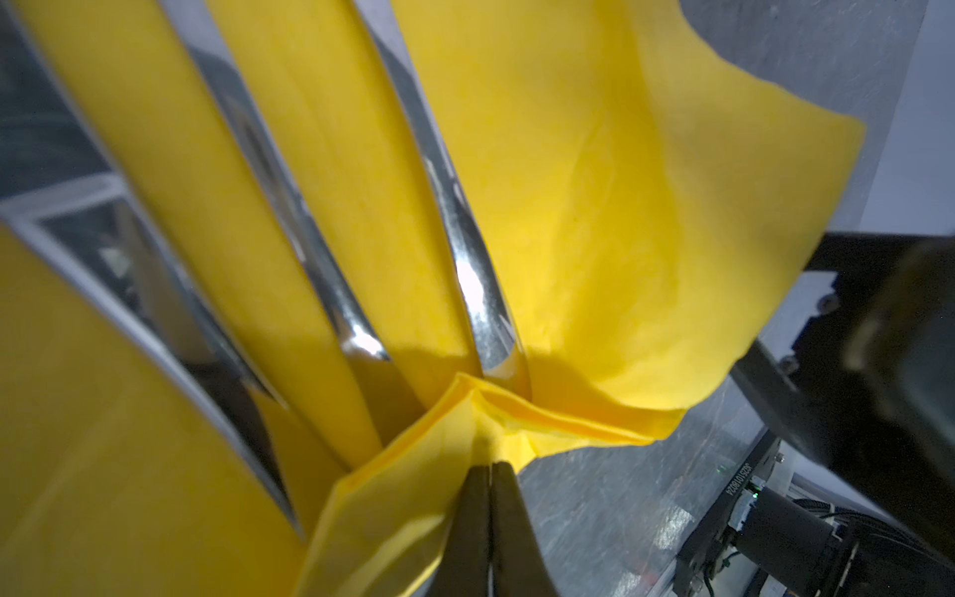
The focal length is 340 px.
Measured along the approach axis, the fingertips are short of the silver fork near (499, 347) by 7 mm.
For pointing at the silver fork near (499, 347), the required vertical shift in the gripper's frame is up.
